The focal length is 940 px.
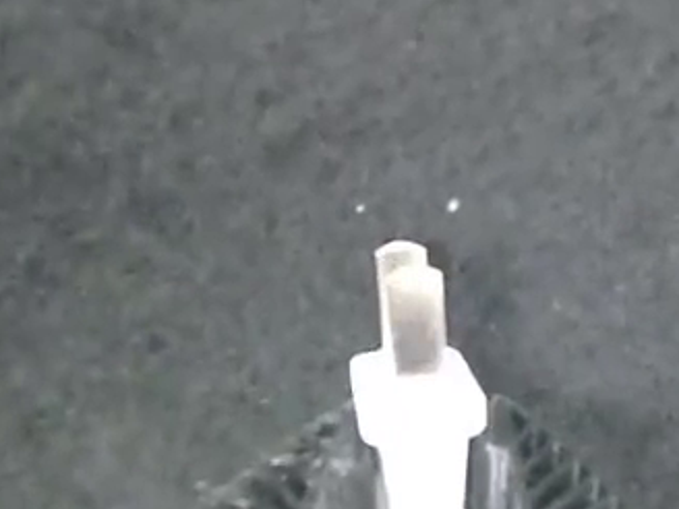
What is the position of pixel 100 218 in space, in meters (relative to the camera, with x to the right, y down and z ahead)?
(-0.030, -0.004, 0.124)

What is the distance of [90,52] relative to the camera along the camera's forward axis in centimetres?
12.0

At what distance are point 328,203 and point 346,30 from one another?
2.1 centimetres

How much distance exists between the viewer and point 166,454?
130 millimetres

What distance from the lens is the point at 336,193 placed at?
0.399 feet

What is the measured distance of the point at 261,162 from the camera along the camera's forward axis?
121mm

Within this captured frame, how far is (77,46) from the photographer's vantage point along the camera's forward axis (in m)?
0.119

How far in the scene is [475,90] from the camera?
0.118 metres

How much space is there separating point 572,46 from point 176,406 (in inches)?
2.74

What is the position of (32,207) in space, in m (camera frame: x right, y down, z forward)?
(-0.038, -0.006, 0.124)

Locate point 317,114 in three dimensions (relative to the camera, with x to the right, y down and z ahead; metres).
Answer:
(-0.003, -0.017, 0.120)

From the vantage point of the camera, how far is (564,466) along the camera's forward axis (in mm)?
106

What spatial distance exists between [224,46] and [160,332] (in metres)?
0.037

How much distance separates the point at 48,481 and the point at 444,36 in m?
0.079

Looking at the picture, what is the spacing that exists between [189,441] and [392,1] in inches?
2.50

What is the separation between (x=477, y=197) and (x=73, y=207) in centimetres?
5.1

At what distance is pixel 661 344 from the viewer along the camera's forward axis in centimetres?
12.3

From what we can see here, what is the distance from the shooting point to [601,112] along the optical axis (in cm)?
11.8
